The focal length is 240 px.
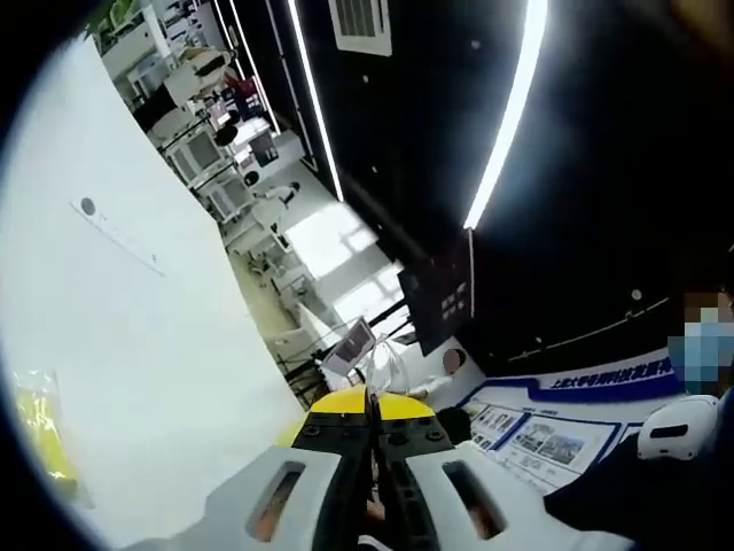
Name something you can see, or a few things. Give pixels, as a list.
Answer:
- broad white bench [149, 379]
- yellow packet [40, 425]

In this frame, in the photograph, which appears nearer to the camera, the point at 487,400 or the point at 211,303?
the point at 211,303

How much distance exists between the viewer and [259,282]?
4265 millimetres

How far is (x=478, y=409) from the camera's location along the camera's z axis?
2.994 meters

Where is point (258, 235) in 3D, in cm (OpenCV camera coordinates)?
(-185.4, -65.6, 367.7)

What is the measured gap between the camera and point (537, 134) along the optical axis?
1.343m

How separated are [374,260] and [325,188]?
2.388m

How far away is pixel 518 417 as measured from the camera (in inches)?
75.68

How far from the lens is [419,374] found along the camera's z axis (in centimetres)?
429.8

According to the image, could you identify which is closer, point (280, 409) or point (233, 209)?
point (280, 409)

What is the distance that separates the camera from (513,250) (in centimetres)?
236.3

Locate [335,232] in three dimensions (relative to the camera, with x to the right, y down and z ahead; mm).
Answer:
(-829, -1008, 5576)

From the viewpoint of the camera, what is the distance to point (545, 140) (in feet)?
4.309

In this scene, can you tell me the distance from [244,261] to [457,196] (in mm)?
3734

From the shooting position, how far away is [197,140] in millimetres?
1602

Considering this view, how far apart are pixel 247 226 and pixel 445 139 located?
115.07 inches

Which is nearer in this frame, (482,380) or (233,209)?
(233,209)

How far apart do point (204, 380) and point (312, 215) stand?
224.27 inches
